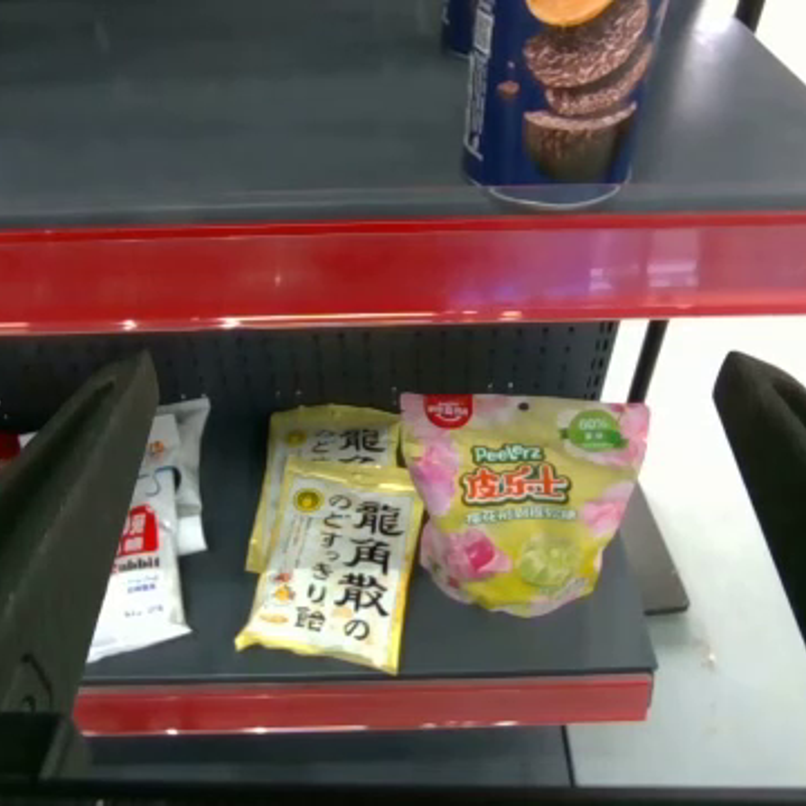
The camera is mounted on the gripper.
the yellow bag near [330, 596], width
Roughly 4.7 inches.
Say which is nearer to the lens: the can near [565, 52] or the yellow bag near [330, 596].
The can.
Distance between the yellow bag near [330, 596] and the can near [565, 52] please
Roughly 19.0 inches.
